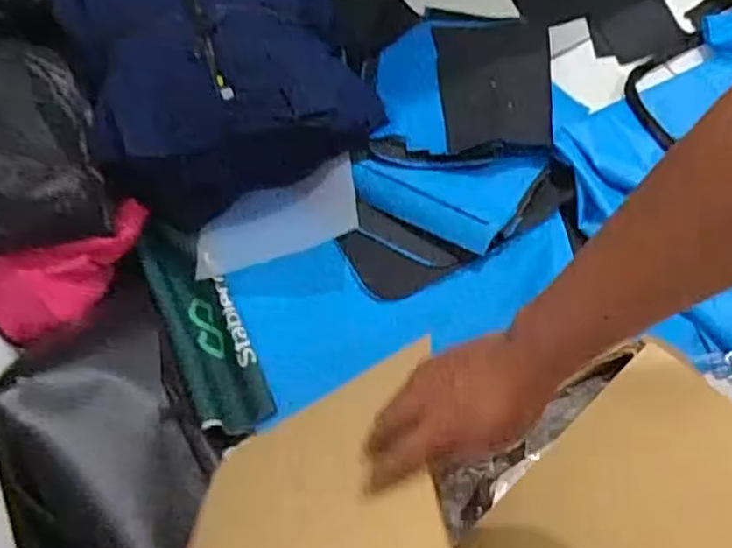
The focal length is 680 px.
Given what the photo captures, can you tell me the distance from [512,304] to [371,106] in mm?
319

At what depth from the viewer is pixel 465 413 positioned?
1.509 feet

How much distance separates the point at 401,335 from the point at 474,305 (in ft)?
0.331

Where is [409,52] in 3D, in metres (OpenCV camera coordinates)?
(0.070, -0.315, 1.038)

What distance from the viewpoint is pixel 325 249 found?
0.871m

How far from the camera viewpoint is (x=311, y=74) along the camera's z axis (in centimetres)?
91.3

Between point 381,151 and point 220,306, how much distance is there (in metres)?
0.288

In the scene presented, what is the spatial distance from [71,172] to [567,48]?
713mm

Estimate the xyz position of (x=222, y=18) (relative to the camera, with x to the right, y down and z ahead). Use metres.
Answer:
(-0.161, -0.293, 0.879)

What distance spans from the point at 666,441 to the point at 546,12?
0.802 meters

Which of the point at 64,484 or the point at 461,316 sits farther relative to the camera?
the point at 461,316

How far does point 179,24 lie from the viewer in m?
0.852

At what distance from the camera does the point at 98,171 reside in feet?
2.926

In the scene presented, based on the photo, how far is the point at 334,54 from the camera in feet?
3.258

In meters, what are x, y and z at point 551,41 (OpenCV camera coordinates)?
(0.288, -0.351, 1.065)

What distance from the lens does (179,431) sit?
2.479ft

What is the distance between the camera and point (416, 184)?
2.974 feet

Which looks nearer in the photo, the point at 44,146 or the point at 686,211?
the point at 686,211

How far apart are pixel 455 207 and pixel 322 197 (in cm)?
17.3

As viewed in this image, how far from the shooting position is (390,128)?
36.46 inches

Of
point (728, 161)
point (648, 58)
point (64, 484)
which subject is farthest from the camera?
point (648, 58)

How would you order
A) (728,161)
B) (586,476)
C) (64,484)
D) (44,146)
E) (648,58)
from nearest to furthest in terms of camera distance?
(728,161), (586,476), (64,484), (44,146), (648,58)

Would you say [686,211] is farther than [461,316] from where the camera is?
No
